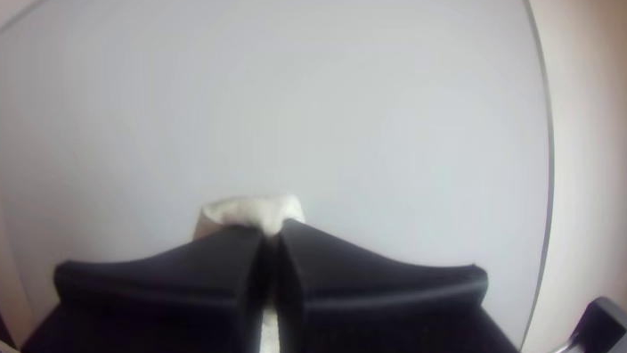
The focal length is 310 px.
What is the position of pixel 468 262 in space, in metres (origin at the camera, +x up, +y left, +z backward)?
(-0.215, -0.380, -0.657)

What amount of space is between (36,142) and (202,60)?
2.159 feet

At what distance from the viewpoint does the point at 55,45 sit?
1.995 ft

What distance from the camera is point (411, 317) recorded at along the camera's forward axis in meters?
0.04

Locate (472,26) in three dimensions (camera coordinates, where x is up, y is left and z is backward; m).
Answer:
(0.320, -0.371, -0.562)

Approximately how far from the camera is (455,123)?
1.981ft

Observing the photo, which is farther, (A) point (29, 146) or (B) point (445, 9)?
(A) point (29, 146)

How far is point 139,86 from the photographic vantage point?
2.028ft

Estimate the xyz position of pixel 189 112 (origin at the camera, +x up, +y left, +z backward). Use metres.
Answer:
(0.138, 0.272, -0.623)

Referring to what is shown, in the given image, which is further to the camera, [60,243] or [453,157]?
[60,243]

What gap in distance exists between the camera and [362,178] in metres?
0.63

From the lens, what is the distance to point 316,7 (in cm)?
57.1

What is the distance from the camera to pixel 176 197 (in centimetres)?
65.9

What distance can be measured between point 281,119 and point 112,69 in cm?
46.1

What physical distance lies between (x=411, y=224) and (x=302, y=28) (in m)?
0.48

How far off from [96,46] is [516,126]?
107.4 centimetres

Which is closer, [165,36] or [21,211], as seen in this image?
[165,36]

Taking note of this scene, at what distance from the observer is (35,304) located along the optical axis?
0.81 metres

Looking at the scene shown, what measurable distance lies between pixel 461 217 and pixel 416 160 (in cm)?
18.0

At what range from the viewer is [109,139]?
0.65 m

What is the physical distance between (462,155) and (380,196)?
204 millimetres
